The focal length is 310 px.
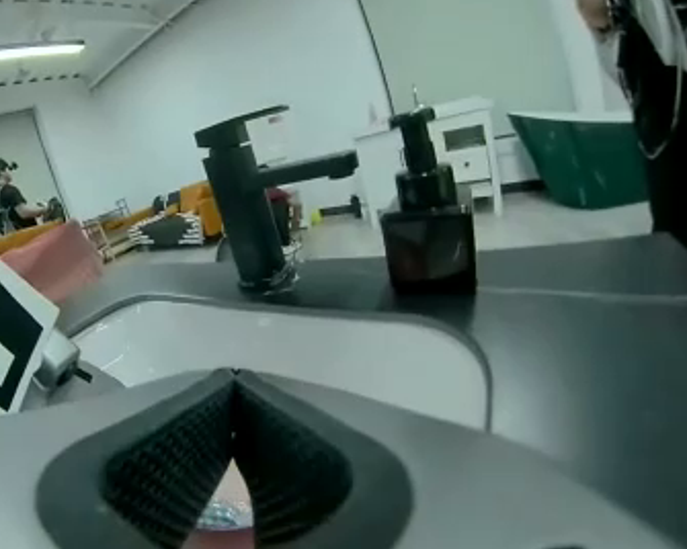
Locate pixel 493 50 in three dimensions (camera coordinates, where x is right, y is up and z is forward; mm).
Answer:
(1340, 1696, 2176)

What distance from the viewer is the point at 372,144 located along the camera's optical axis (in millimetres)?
2254

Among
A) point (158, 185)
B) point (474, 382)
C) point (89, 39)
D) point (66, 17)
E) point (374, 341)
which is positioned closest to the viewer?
point (474, 382)

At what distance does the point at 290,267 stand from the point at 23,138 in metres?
4.728

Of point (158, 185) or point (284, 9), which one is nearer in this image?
point (284, 9)

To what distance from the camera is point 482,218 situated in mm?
2286

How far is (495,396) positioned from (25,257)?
1.468 m

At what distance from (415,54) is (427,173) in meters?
2.808

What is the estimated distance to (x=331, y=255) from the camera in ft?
7.626

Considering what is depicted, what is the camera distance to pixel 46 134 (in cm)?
255.6

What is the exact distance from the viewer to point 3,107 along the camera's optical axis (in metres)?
1.905

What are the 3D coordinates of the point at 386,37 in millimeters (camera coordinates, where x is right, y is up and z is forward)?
(508, 1976, 2308)

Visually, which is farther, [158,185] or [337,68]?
[158,185]

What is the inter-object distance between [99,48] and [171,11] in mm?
1293

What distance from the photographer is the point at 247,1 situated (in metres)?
2.246

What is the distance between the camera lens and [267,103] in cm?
273.9

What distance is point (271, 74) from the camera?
2.598m

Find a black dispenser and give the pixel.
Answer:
(427,228)

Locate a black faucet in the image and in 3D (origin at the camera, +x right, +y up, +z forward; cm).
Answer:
(251, 197), at (-8.6, 7.3, 28.1)
